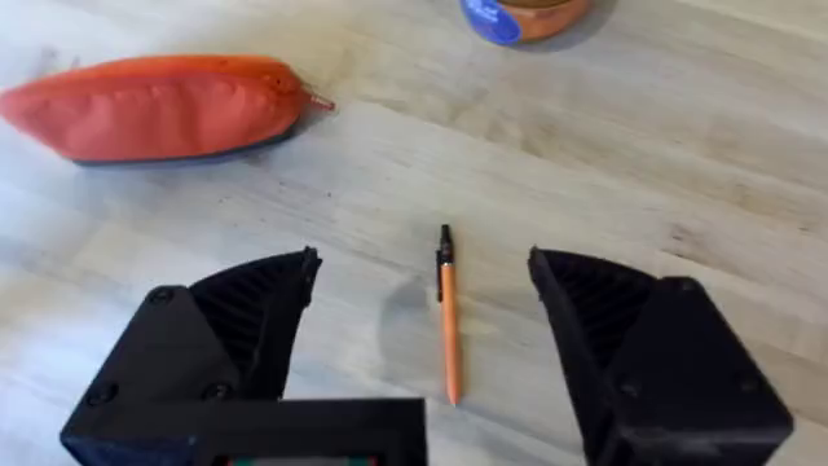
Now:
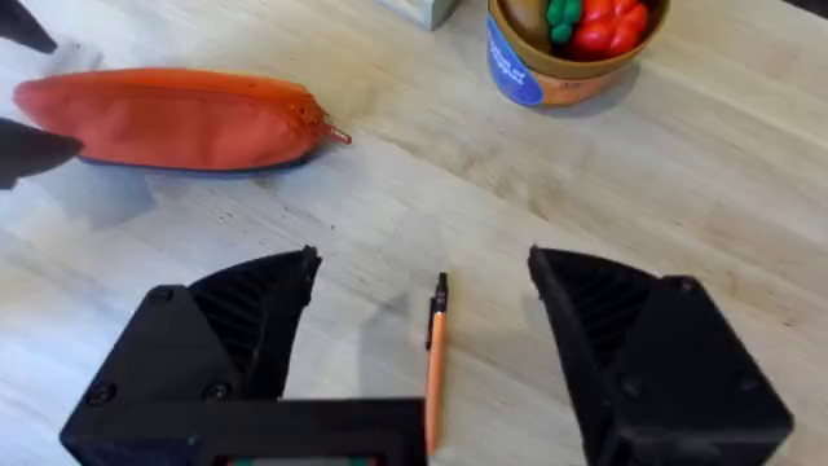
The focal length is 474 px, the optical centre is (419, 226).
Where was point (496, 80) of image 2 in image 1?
[470, 23]
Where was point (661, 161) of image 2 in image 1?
[653, 81]
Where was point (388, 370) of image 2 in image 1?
[403, 327]
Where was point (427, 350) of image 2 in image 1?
[439, 301]
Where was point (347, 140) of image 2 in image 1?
[330, 106]
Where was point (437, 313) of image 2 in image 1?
[444, 265]
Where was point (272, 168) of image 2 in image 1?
[261, 145]
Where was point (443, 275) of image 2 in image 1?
[445, 226]
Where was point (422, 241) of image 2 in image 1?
[419, 196]
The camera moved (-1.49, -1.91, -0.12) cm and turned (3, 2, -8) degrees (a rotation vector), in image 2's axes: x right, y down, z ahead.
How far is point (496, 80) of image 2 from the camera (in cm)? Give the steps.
Same point in image 1: (470, 23)
Lens distortion: small
Without the rotation = (470, 23) rotated by (-3, -2, 8) degrees = (478, 60)
Disparity in y = 60 - 80 = -20 px
Pixels from centre = 60 - 226 = -166 px
Depth = (focal length · move down - pixels from centre · move ahead) / disparity = (474 · (-1.91) - (-166) · (-0.12)) / (-20) = (-905.34 - 19.92) / (-20) = -925.26 / (-20) = 46.3 cm
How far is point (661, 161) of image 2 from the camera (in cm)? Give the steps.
Same point in image 1: (653, 81)
Lens distortion: small
Without the rotation = (653, 81) rotated by (-3, -2, 8) degrees = (646, 141)
Disparity in y = 141 - 161 = -20 px
Pixels from centre = 141 - 226 = -85 px
Depth = (focal length · move down - pixels from centre · move ahead) / disparity = (474 · (-1.91) - (-85) · (-0.12)) / (-20) = (-905.34 - 10.2) / (-20) = -915.54 / (-20) = 45.8 cm
